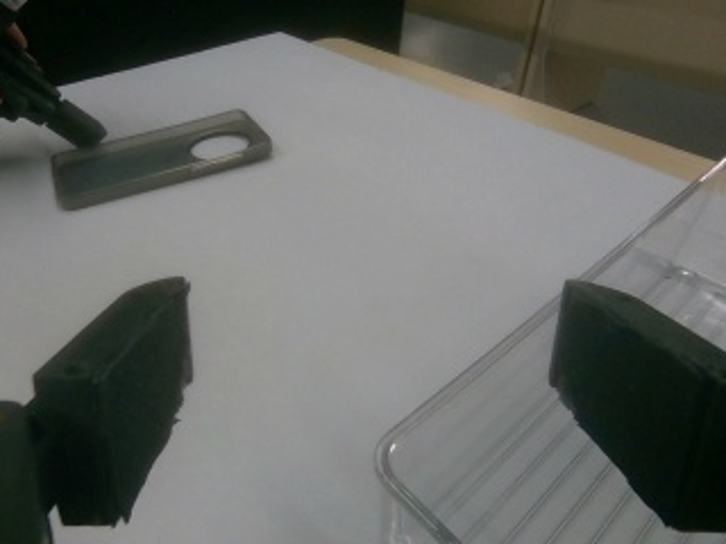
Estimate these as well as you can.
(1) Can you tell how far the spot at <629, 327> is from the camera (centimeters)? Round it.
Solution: Roughly 8 centimeters.
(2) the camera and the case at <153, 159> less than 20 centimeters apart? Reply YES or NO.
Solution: NO.
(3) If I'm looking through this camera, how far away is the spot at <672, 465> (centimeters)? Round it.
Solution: Roughly 7 centimeters.
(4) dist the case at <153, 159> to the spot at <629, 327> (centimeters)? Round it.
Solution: Roughly 38 centimeters.
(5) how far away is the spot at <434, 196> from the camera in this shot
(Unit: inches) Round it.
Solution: Roughly 14 inches.
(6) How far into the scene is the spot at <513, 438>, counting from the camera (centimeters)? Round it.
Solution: Roughly 22 centimeters.
